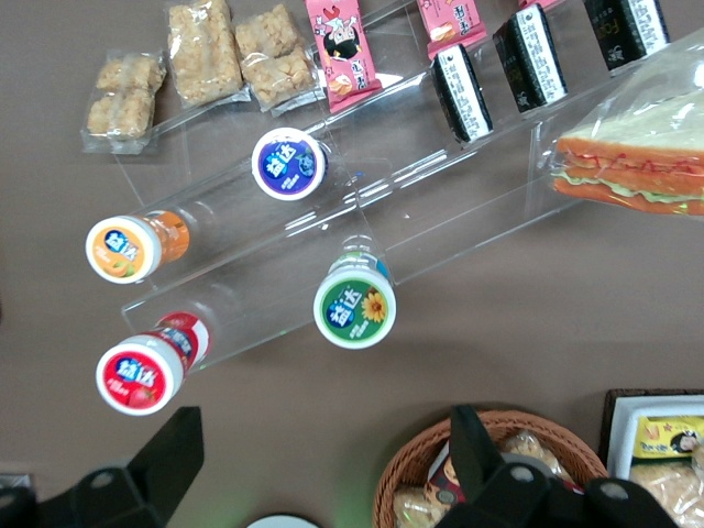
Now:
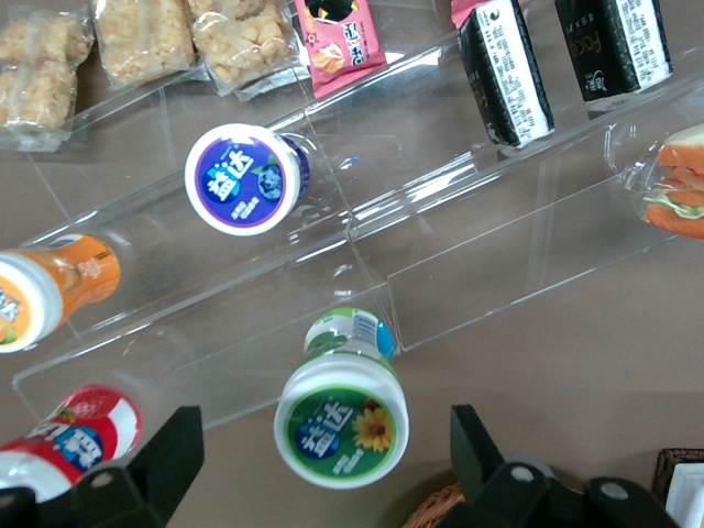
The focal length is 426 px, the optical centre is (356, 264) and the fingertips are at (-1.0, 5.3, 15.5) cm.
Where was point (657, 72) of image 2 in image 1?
[557, 92]
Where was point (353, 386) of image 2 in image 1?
[361, 279]
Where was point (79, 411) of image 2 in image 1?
[174, 323]
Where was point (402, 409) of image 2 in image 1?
[392, 298]
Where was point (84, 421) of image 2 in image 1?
[178, 328]
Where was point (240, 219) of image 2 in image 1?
[286, 189]
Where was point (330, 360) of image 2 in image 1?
[347, 266]
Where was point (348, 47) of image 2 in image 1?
[354, 77]
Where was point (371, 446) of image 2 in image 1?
[373, 318]
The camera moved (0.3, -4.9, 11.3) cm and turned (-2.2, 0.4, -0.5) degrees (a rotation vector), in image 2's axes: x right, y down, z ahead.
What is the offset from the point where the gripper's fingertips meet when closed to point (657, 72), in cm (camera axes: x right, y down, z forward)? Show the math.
Same point in image 1: (557, 92)
Lens distortion: small
Corrected for the turn = (557, 92) rotated by (2.2, -0.4, 0.5) degrees = (558, 75)
Disparity in x = 558 - 657 = -99 px
Pixels from centre = 558 - 356 = 202 px
Depth = (focal length * move right - pixels from centre * move ahead) / disparity = (426 * 0.3 - 202 * 11.3) / (-99) = (127.8 - 2282.6) / (-99) = -2154.8 / (-99) = 21.8 cm
Right of the camera ~ 15.6 cm
Down from the camera ~ -10.0 cm
Offset = (right, down, depth) - fingertips = (15.6, -10.0, 21.8) - (-1.0, 5.3, 15.5) = (16.6, -15.3, 6.3) cm
Between the fingers? no
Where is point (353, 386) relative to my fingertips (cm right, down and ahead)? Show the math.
Same point in image 1: (361, 279)
Lens distortion: small
Corrected for the turn = (361, 279) rotated by (2.2, -0.4, 0.5) degrees = (358, 263)
Disparity in y = 263 - 386 = -123 px
Pixels from centre = 263 - 264 = -1 px
Depth = (focal length * move down - pixels from centre * move ahead) / disparity = (426 * (-4.9) - (-1) * 11.3) / (-123) = (-2087.4 - (-11.3)) / (-123) = -2076.1 / (-123) = 16.9 cm
Right of the camera = (x - centre x) * depth / focal length = (353 - 356) * 16.9 / 426 = -0.1 cm
Down from the camera = (y - centre y) * depth / focal length = (386 - 264) * 16.9 / 426 = 4.8 cm
Offset = (right, down, depth) - fingertips = (-0.1, 4.8, 16.9) - (-1.0, 5.3, 15.5) = (0.9, -0.5, 1.4) cm
Between the fingers? maybe
